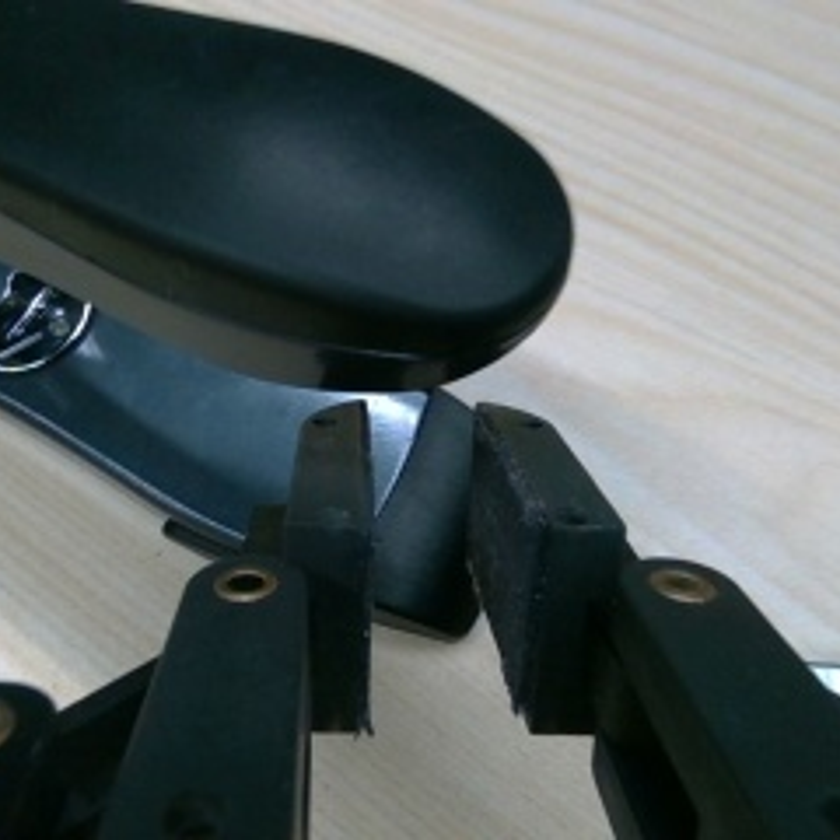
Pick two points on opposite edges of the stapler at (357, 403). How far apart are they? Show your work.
True span ≈ 7.2 cm
Edges: (357, 54), (357, 729)
Span in the image = 729 − 54 = 675 px
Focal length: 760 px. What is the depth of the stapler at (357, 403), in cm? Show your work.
Depth = focal length × true span / span in the image = 760 × 7.2 / 675 = 8.1 cm
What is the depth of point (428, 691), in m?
0.14
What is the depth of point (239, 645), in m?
0.06
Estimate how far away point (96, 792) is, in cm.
6.3
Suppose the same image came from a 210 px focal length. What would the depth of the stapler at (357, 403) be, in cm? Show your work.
Depth = focal length × true span / span in the image = 210 × 7.2 / 675 = 2.2 cm
